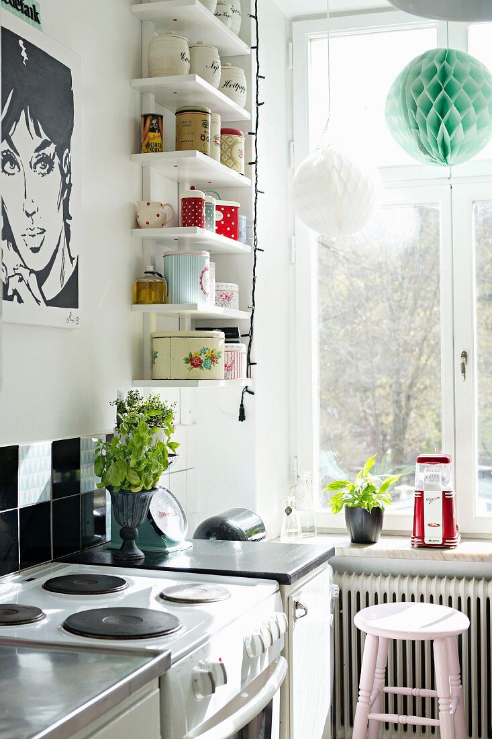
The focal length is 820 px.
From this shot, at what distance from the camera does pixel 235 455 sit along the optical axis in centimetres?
280

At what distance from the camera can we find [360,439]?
3.18 metres

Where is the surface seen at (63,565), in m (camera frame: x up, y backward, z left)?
(-0.45, -1.91, 0.42)

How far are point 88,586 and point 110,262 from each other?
0.88 m

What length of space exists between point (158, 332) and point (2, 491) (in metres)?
0.72

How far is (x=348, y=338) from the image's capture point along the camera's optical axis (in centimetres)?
321

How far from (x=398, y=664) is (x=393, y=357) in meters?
1.11

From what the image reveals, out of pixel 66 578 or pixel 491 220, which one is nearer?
pixel 66 578

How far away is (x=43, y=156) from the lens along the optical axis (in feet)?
6.11

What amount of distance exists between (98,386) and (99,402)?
1.6 inches

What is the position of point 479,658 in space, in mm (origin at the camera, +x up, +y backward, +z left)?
(-1000, -2838, -808)

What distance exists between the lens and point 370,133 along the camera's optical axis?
10.5ft

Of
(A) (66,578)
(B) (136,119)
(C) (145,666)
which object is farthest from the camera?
(B) (136,119)

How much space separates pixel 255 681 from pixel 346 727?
1455 mm

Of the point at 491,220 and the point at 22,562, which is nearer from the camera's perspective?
the point at 22,562

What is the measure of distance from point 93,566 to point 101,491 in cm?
27

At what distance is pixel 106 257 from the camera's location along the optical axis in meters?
2.16

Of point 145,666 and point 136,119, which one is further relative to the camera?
point 136,119

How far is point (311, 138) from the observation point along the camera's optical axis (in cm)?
327

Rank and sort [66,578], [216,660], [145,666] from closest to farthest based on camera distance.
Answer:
[145,666] < [216,660] < [66,578]

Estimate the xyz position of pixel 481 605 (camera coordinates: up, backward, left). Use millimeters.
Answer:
(-797, -2771, -796)

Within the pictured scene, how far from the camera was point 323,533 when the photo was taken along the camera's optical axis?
10.4 feet

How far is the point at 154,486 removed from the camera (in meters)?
2.02
